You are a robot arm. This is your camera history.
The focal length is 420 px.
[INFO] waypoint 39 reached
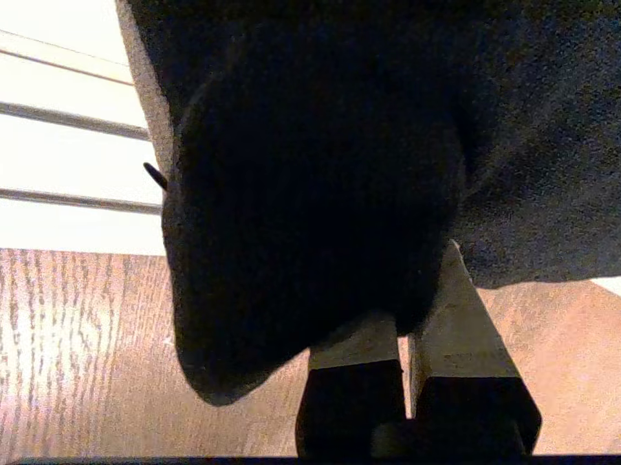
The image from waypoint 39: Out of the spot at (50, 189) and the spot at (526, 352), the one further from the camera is the spot at (526, 352).
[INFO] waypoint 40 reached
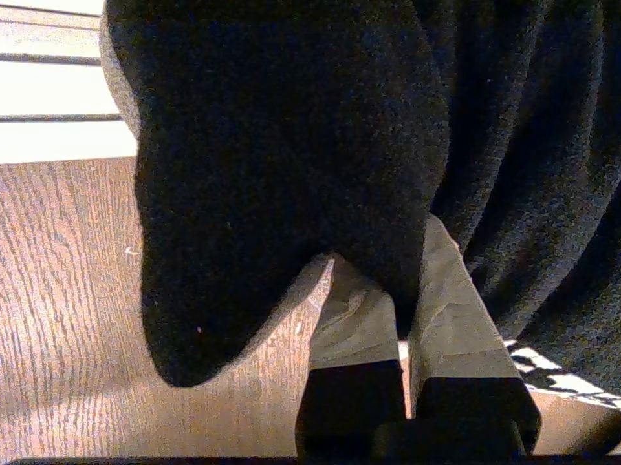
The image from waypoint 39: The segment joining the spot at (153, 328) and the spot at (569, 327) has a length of 0.62 m.
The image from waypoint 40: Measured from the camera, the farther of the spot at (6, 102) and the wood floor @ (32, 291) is the wood floor @ (32, 291).
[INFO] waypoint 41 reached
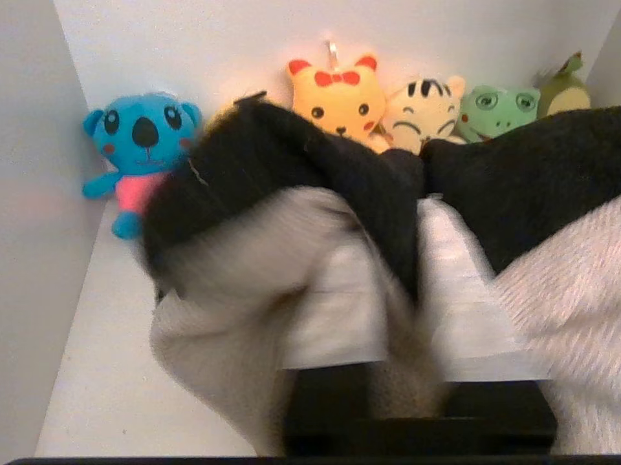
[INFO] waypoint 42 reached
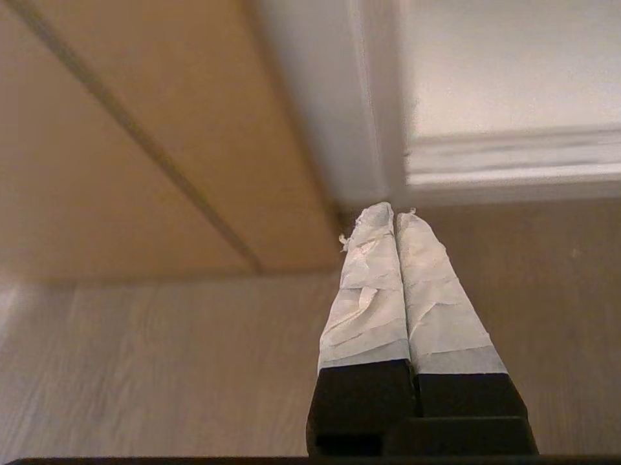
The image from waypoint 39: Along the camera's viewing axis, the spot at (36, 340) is 0.36 m out.
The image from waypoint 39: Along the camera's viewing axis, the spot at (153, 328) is 0.40 m out.
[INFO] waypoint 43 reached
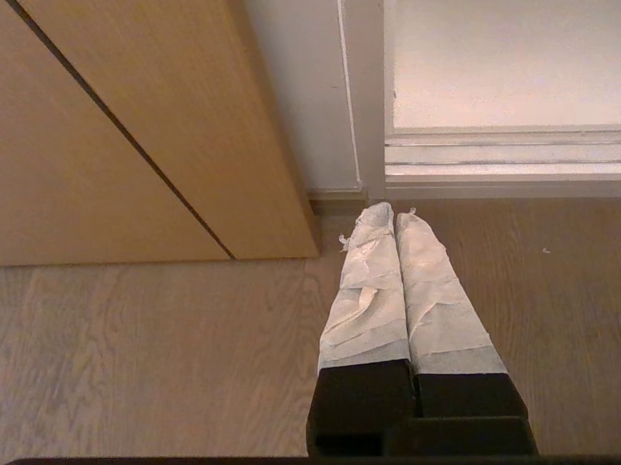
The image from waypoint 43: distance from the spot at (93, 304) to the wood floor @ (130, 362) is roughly 0.15 m
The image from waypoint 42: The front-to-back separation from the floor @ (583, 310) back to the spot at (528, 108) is 0.11 m.
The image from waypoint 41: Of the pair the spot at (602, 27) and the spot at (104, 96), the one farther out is the spot at (602, 27).
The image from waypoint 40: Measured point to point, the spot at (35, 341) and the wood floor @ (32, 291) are 0.06 m apart.
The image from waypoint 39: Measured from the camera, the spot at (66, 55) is 0.22 m away.
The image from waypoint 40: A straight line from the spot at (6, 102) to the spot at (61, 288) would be 0.22 m long.
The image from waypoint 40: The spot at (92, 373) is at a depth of 0.51 m.
